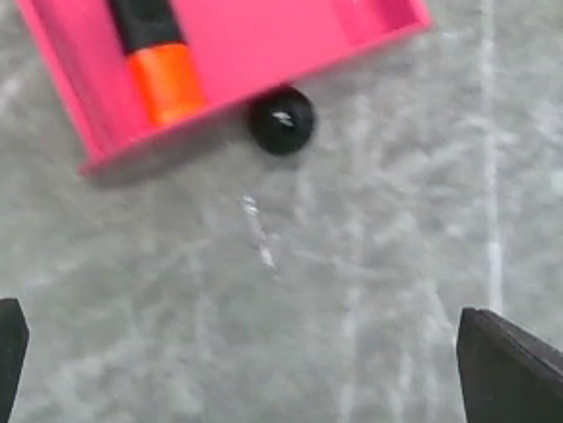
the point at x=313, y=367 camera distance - 341 mm.
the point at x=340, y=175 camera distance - 366 mm.
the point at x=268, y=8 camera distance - 360 mm.
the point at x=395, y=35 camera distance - 332 mm.
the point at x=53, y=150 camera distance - 319 mm.
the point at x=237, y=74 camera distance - 348 mm.
